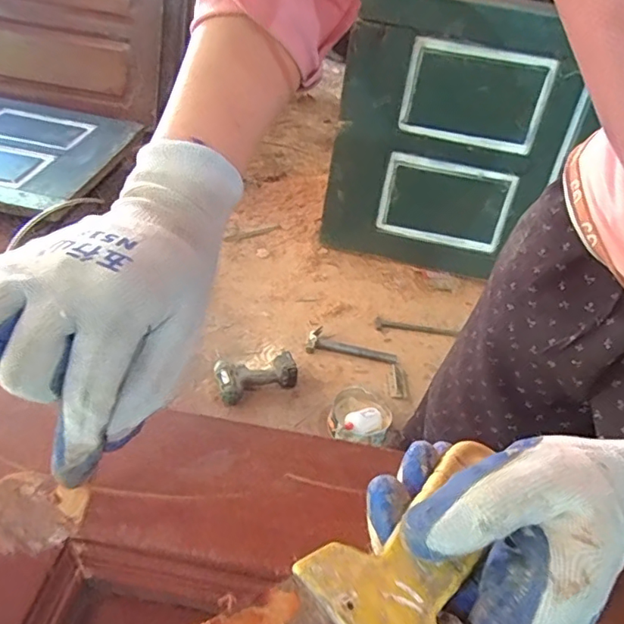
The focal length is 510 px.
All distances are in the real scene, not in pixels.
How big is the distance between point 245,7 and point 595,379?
1.369 ft

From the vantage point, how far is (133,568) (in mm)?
235

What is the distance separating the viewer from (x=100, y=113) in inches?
92.81

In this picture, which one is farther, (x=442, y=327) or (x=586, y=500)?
(x=442, y=327)

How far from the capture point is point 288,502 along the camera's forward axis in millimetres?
268

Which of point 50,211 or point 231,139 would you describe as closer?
point 231,139

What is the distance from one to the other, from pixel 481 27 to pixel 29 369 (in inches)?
61.54

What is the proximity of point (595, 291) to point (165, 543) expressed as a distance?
0.412m

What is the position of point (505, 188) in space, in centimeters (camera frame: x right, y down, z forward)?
(62.8, -40.2, 166.2)

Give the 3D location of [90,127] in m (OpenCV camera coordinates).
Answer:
(-0.958, -0.797, 2.214)

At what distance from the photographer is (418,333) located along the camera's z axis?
159.0cm

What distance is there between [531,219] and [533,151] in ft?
4.122

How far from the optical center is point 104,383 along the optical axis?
21.3cm

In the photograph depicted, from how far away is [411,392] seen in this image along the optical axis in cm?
137.5

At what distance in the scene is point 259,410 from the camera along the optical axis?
1303mm

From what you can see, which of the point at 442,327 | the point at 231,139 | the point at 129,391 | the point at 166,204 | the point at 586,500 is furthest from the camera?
the point at 442,327

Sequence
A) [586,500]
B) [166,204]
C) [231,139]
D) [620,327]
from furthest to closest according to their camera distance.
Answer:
[620,327], [231,139], [166,204], [586,500]

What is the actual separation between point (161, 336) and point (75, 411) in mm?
48

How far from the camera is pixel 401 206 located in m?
1.762

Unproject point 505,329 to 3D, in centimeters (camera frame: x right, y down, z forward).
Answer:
(19.9, 1.8, 52.7)

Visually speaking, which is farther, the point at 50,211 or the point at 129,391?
the point at 50,211

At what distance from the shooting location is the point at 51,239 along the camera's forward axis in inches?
9.05

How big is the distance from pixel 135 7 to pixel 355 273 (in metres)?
1.461
